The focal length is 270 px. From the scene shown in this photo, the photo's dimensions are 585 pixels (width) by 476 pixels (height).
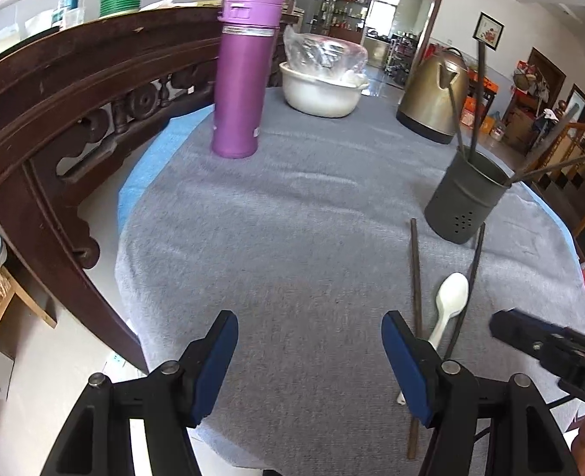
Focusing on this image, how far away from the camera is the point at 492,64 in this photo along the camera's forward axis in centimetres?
261.3

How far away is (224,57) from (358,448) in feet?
1.166

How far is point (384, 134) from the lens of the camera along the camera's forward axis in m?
0.452

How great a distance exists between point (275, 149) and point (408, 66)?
447.6 cm

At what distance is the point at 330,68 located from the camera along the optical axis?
0.376 m

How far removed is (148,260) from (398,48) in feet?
15.520

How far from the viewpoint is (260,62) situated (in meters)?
0.234

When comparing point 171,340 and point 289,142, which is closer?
point 171,340

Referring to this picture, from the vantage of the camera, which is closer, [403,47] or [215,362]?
[215,362]

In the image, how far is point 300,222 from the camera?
25.3 cm

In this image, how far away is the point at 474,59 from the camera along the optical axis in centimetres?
269.3

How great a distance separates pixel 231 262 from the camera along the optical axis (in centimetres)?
21.2

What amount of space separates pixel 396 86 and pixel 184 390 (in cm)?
433.5

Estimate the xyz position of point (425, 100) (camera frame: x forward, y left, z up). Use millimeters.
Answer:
(456, -277, 294)

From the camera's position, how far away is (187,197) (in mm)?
254

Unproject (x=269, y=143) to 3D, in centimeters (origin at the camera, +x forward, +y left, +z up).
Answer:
(35.2, 3.3, 13.2)

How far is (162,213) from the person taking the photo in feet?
0.772

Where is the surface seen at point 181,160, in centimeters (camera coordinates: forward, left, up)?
(29.5, 13.7, 9.5)

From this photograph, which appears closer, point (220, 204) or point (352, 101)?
point (220, 204)

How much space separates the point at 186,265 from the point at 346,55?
0.407m

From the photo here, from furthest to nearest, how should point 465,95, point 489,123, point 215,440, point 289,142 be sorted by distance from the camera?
point 489,123 → point 465,95 → point 289,142 → point 215,440

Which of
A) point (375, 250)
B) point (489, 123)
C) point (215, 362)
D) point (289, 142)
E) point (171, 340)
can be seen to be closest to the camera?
point (215, 362)

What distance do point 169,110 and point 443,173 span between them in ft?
1.538
